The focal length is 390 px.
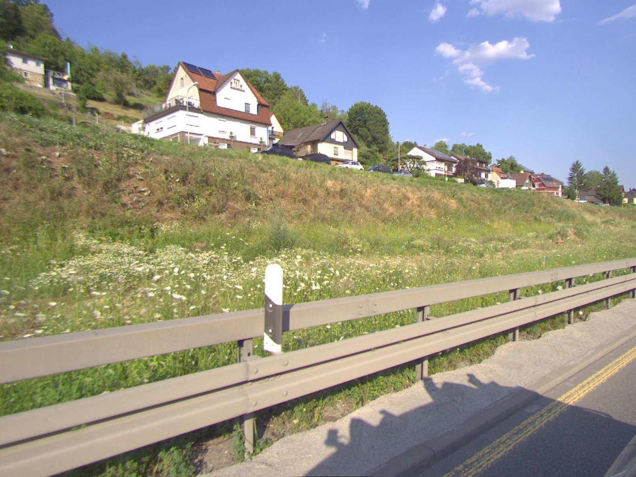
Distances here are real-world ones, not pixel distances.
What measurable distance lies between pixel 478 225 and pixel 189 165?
23.5 metres

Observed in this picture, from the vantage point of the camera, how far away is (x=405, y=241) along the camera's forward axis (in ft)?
68.1

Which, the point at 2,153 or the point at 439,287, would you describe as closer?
the point at 439,287

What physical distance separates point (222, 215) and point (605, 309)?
13773 mm

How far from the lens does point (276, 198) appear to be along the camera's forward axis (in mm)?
20630

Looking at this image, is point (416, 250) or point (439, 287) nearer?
point (439, 287)

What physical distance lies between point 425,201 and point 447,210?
2.27 metres

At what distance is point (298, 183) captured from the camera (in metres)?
22.8

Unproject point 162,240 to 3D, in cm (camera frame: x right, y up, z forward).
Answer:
(-457, -6, 1187)

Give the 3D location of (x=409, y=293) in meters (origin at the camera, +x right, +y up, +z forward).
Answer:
(1.83, -1.04, 7.77)

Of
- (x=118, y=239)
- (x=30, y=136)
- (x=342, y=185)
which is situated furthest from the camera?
(x=342, y=185)

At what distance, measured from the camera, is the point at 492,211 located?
38.6 meters

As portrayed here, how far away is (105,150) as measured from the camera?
15669 mm

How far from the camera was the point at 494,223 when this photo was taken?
3521 centimetres

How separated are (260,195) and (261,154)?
34.9 ft

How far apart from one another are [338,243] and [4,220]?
36.8 ft

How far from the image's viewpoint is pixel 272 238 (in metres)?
14.4

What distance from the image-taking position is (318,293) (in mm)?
6856

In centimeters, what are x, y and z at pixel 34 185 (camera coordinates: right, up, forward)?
(-916, 164, 1324)

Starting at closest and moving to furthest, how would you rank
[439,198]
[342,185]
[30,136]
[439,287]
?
[439,287]
[30,136]
[342,185]
[439,198]

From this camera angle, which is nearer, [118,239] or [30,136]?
[118,239]

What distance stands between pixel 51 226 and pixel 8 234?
155cm

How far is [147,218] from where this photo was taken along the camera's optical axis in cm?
1392
